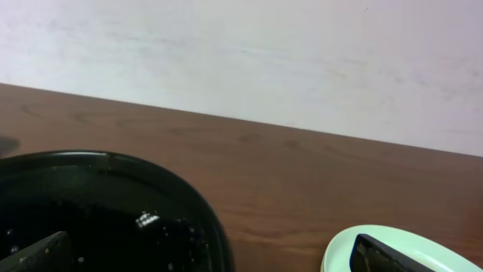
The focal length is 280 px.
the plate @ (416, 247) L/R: Right.
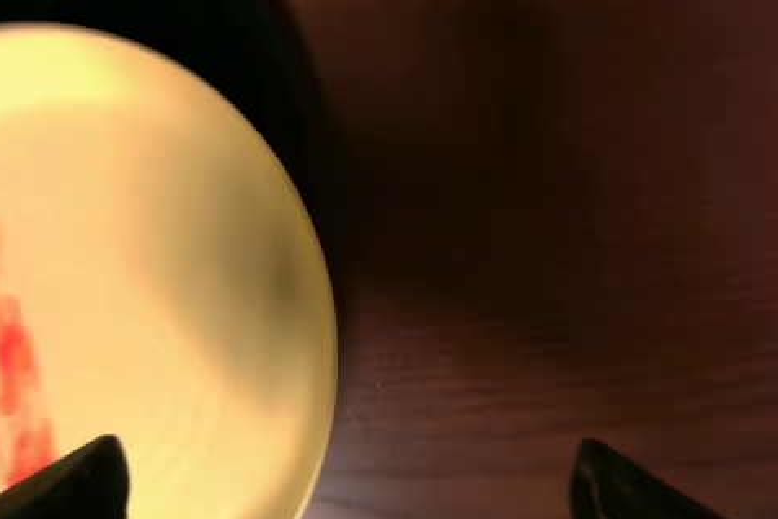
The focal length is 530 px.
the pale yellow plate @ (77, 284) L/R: Left.
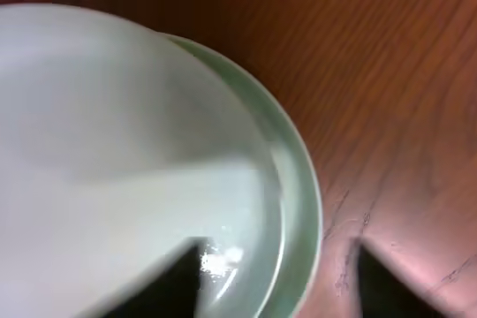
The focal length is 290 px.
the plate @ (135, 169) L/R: Left.
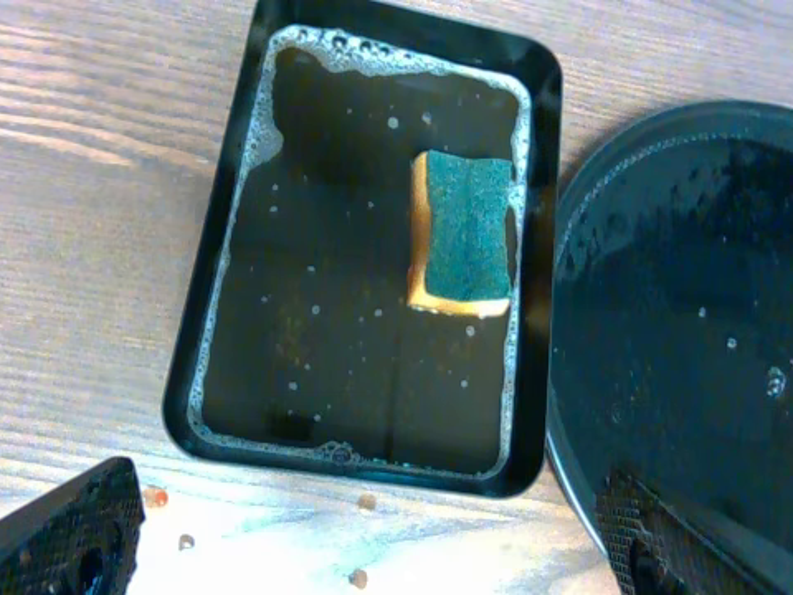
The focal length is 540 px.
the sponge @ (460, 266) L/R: Right.
